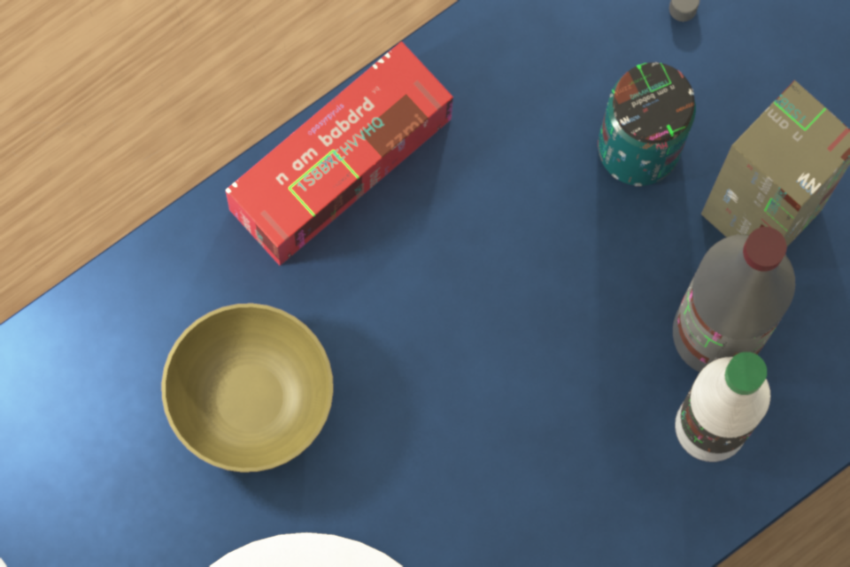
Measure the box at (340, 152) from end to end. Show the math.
Physical span ~ 19.9 cm
Edge pixels: (249, 231), (432, 74)
Span in the image = sqrt((432 - 249)**2 + (231 - 74)**2) = 241 px
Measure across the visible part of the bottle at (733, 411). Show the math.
Physical span ~ 5.9 cm
Edge pixels: (694, 383), (756, 427)
Span in the image = sqrt((756 - 694)**2 + (427 - 383)**2) = 76 px
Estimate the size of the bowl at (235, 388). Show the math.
Physical span ~ 13.8 cm
Edge pixels: (162, 388), (332, 388)
Span in the image = 332 - 162 = 170 px
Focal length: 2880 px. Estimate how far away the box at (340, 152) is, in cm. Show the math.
Distance from the camera = focal length * physical span / span in the image = 2880 * 19.9 / 241 = 237.8 cm
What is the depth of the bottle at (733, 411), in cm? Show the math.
Distance from the camera = focal length * physical span / span in the image = 2880 * 5.9 / 76 = 223.6 cm
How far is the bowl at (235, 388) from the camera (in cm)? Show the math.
Distance from the camera = focal length * physical span / span in the image = 2880 * 13.8 / 170 = 233.8 cm
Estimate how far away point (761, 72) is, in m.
2.459
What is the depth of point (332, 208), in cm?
238.4
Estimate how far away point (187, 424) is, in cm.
235.6
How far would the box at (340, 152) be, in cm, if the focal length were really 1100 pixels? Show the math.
Distance from the camera = focal length * physical span / span in the image = 1100 * 19.9 / 241 = 90.8 cm
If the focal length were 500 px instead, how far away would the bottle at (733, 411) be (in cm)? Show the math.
Distance from the camera = focal length * physical span / span in the image = 500 * 5.9 / 76 = 38.8 cm
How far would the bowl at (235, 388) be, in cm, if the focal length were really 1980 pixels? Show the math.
Distance from the camera = focal length * physical span / span in the image = 1980 * 13.8 / 170 = 160.7 cm
